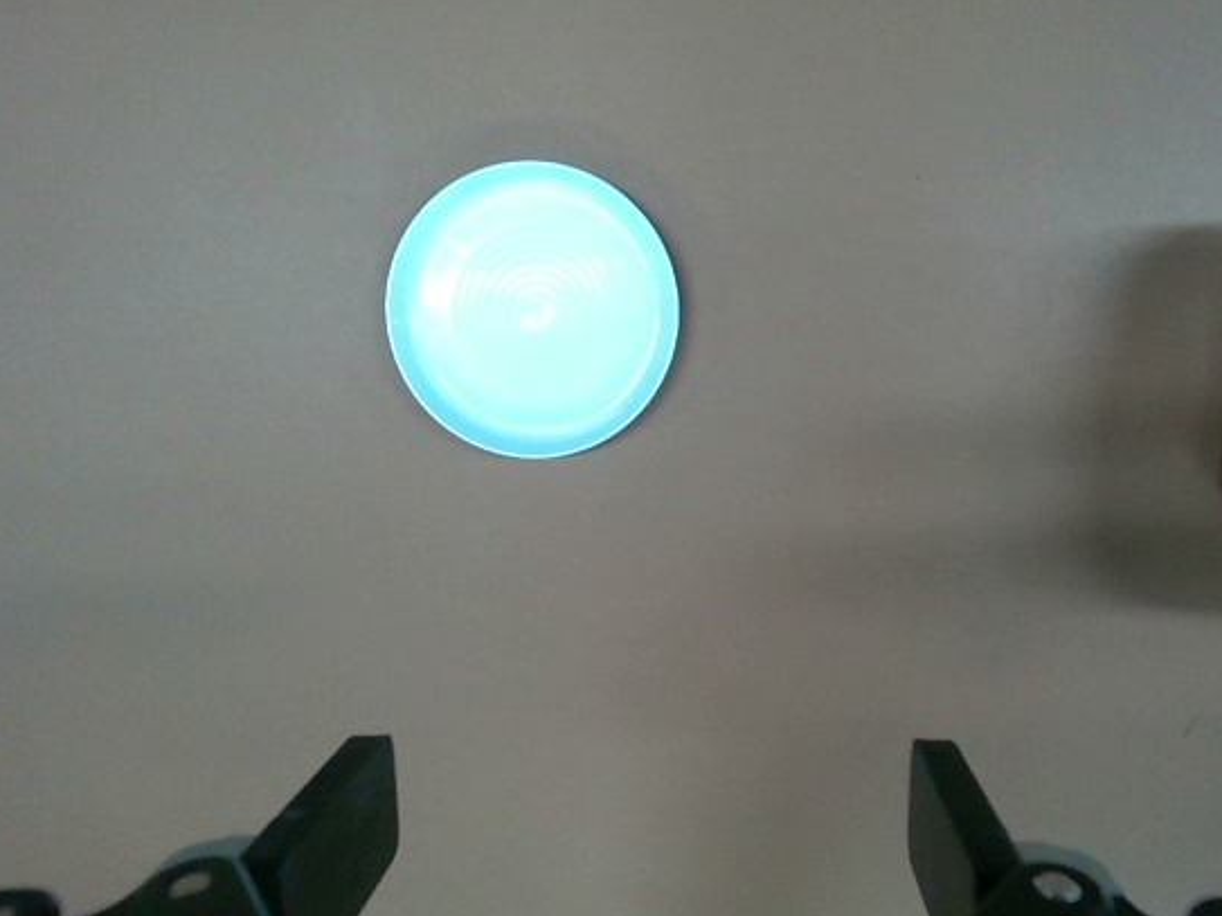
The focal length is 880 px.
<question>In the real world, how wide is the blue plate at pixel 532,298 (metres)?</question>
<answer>About 0.186m</answer>
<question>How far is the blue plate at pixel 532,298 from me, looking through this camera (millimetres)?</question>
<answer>About 563mm</answer>
